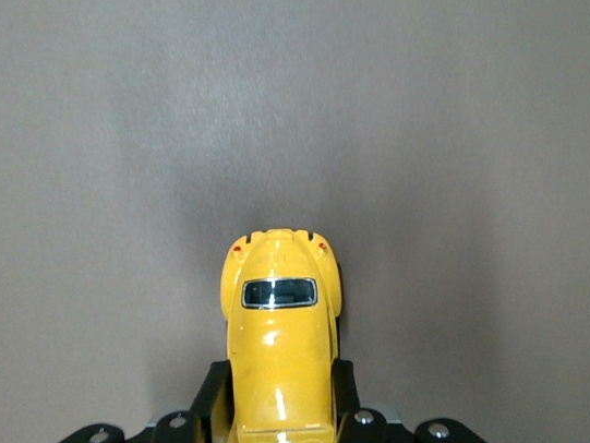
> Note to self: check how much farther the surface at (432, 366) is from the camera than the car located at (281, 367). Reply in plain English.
The surface at (432, 366) is farther by 1.8 inches.
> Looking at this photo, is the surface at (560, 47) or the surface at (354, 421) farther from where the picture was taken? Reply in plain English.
The farther one is the surface at (560, 47).
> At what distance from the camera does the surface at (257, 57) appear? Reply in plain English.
It's 6.9 inches away.
